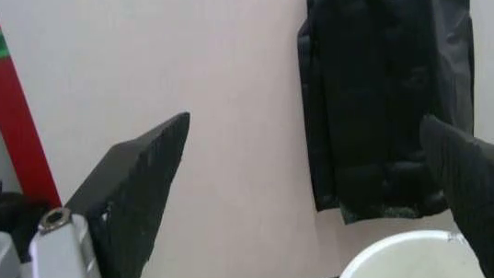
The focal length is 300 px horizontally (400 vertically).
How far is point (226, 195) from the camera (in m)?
0.559
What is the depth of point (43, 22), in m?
0.449
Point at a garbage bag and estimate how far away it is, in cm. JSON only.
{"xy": [386, 35], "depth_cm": 45.7}
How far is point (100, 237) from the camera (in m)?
0.073
